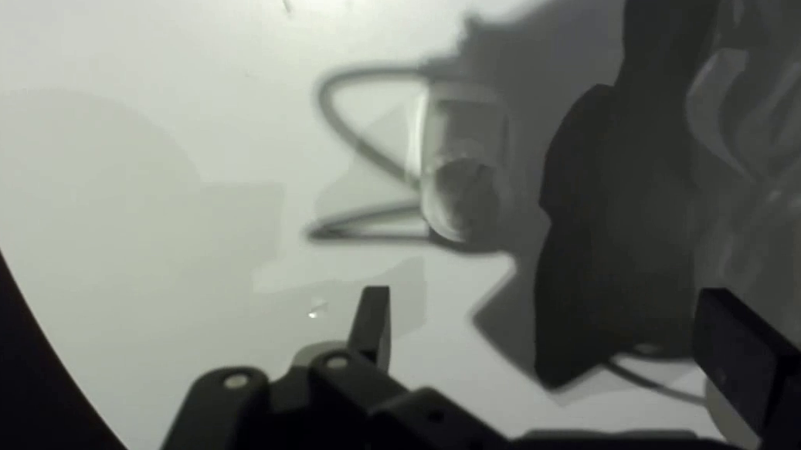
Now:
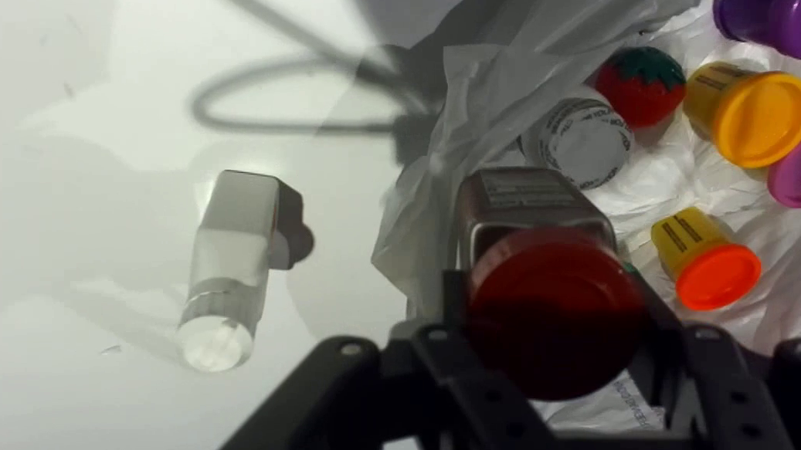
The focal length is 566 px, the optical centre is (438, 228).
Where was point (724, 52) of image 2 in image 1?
out of view
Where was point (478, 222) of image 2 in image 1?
moved
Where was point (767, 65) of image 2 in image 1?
out of view
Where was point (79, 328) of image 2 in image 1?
[290, 286]
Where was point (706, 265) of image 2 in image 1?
out of view
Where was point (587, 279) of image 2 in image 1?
moved
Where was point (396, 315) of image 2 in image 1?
hidden
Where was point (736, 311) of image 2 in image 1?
out of view
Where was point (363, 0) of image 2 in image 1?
out of view
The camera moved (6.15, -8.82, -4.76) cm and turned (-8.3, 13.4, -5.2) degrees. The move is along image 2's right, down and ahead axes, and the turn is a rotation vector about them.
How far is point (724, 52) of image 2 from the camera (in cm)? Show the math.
Same point in image 1: out of view, so can't triangulate
Depth by eye ≈ 32.8 cm
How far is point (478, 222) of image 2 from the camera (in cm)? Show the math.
Same point in image 1: it moved, so can't triangulate
Depth by eye ≈ 16.4 cm
